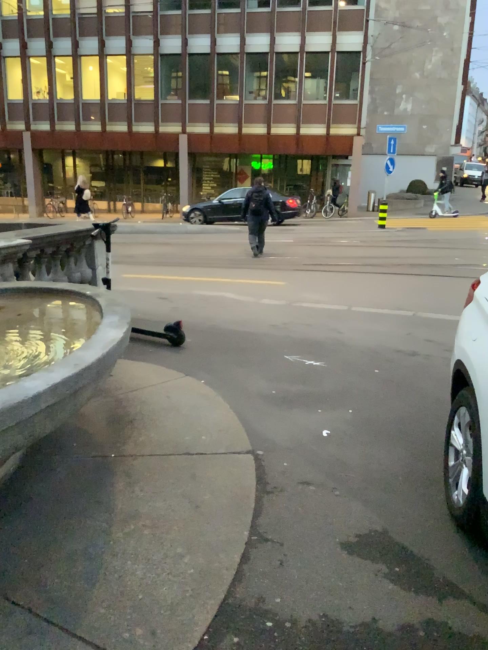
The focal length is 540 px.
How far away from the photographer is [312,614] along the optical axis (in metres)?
2.01

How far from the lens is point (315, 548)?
2371 millimetres

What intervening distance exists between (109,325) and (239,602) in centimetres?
149

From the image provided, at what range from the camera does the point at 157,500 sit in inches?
106

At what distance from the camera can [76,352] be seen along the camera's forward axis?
239 cm

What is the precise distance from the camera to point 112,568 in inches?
86.6

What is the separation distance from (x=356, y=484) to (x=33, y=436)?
1.65 m

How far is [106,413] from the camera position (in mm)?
3600

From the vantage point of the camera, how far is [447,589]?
7.07ft

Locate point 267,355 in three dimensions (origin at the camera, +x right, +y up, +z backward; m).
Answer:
(0.22, -0.34, -4.89)

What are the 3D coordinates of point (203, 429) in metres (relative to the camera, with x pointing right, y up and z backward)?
(-0.25, -0.71, -3.48)

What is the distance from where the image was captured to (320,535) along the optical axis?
2461 mm

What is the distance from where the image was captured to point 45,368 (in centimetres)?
222

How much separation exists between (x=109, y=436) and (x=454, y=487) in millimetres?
1962

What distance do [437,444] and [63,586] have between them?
224cm

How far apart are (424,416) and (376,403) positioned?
35 cm

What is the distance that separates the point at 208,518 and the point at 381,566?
2.63 feet

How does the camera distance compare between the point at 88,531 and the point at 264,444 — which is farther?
the point at 264,444

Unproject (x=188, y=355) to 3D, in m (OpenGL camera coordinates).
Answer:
(-0.49, -0.34, -4.87)
